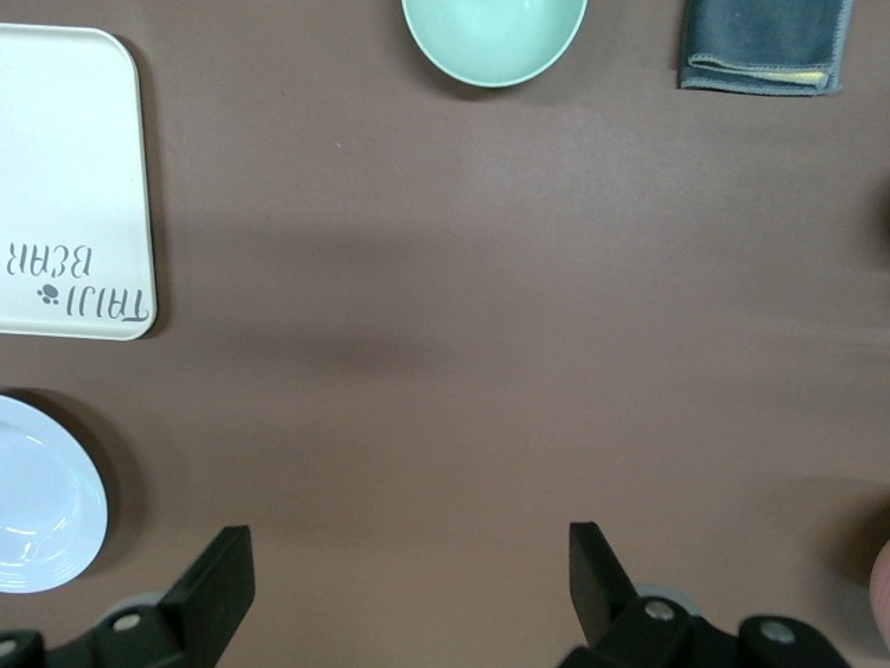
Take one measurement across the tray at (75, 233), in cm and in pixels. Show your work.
Real size: about 26.8 cm
Edge pixels: (77, 28), (77, 336)
Size in the image = 336 - 28 = 308 px
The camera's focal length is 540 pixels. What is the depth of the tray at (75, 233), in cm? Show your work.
Distance = focal length * real size / size in the image = 540 * 26.8 / 308 = 47.0 cm
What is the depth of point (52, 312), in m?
0.508
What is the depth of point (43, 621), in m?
0.600
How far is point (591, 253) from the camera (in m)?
0.472
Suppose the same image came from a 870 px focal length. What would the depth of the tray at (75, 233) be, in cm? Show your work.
Distance = focal length * real size / size in the image = 870 * 26.8 / 308 = 75.7 cm
